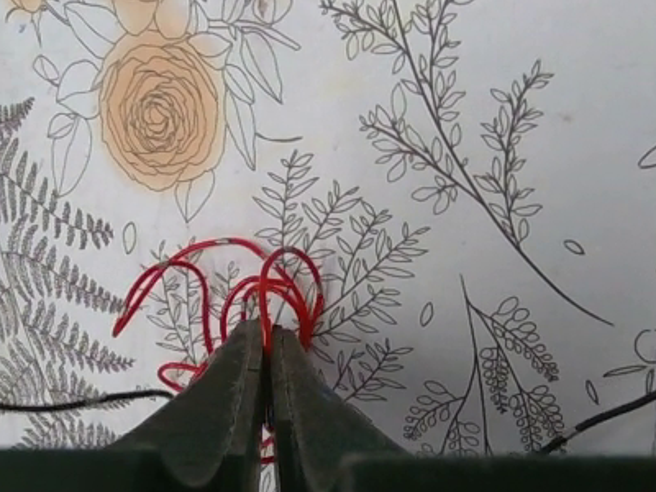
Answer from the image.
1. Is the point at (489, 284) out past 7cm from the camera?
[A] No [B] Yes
B
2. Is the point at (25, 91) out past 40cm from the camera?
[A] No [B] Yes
A
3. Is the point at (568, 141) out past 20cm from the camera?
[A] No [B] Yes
A
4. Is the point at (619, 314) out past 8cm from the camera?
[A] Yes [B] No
A
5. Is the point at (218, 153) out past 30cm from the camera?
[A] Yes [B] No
B
